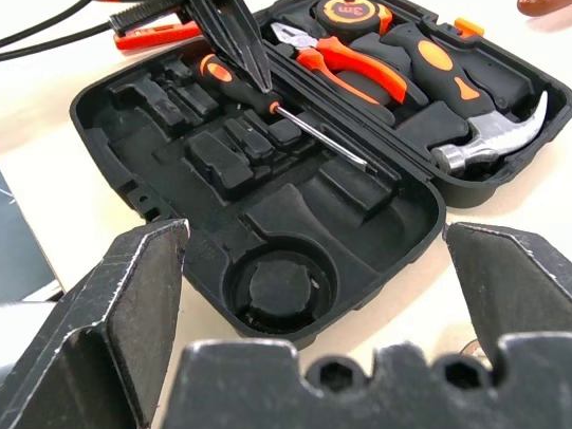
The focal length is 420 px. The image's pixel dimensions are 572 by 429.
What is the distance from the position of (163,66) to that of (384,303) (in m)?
0.24

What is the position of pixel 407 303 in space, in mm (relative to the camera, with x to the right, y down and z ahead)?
(66, 48, 227)

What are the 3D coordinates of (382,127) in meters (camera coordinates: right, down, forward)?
(0.063, -0.057, 0.275)

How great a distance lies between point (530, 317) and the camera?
0.07m

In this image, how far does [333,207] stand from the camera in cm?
25.9

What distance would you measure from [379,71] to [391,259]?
0.16 meters

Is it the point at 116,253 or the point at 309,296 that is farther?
the point at 309,296

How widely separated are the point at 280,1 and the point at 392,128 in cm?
17.1

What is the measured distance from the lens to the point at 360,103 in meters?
0.29

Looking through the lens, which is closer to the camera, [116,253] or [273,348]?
[273,348]

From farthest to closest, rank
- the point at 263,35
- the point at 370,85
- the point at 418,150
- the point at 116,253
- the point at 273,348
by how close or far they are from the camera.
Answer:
the point at 263,35 > the point at 370,85 > the point at 418,150 > the point at 116,253 > the point at 273,348

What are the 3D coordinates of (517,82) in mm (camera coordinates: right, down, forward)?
(169, -96, 306)

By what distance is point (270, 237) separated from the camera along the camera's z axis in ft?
0.77

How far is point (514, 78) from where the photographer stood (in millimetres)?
309

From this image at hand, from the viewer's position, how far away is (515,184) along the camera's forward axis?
0.27 meters

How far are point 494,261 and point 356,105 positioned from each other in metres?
0.22

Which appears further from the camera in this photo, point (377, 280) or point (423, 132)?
point (423, 132)

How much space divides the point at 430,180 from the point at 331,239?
74 millimetres

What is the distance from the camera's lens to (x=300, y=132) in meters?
0.28

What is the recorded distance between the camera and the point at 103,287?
0.210 ft

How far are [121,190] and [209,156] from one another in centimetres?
5.7

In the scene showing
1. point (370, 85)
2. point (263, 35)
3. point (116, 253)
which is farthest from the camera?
point (263, 35)

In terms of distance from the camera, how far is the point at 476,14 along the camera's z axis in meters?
0.40
